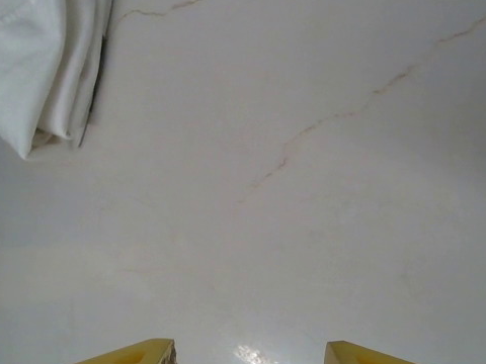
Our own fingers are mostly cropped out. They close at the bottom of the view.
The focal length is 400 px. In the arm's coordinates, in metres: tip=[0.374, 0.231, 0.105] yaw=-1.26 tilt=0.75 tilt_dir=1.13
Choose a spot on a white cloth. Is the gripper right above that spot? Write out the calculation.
White cloth: at (11, 39)
Spot straight below the gripper: (368, 299)
Gap right in the image ≈ -0.220 m
Gap up in the image ≈ 0.152 m
Image right, in the arm's axes = (cos(yaw), sin(yaw)) = (cos(-1.26), sin(-1.26)) = (0.306, -0.952)
Image up, in the arm's axes = (-sin(yaw), cos(yaw)) = (0.952, 0.306)
Move = gap right × image right + gap up × image up = -0.220 × (0.306, -0.952) + 0.152 × (0.952, 0.306) = (0.077, 0.256) m
New position = tip + move = (0.374, 0.231) + (0.077, 0.256) = (0.451, 0.487) m
Length of the move = √(0.077² + 0.256²) = 0.267 m
Lined up (within 0.02 m)? 0.267 ≥ 0.02, so no
